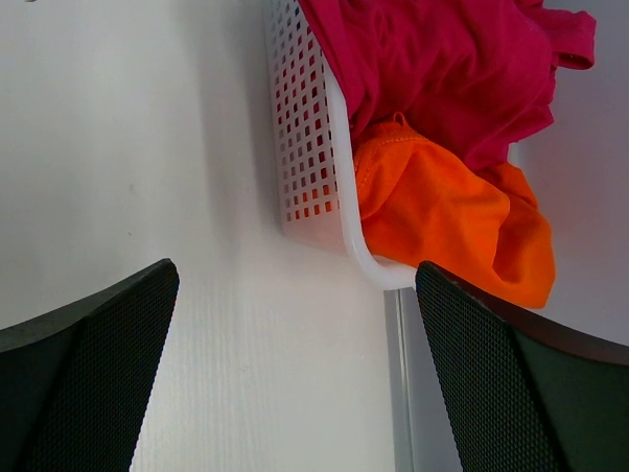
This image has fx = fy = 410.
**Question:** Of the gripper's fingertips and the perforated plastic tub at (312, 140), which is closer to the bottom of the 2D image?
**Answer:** the gripper's fingertips

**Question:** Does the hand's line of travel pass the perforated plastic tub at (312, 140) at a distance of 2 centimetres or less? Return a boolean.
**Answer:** false

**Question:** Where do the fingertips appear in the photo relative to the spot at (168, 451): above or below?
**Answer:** above

